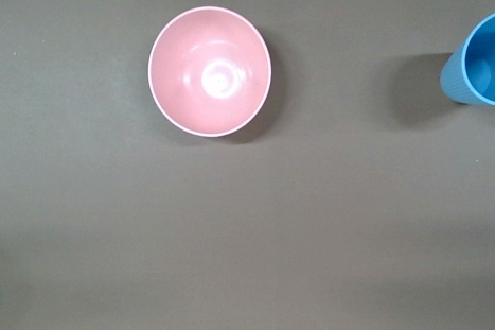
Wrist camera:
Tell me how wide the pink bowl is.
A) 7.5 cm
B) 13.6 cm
B
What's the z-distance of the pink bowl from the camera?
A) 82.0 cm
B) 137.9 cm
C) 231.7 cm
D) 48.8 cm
D
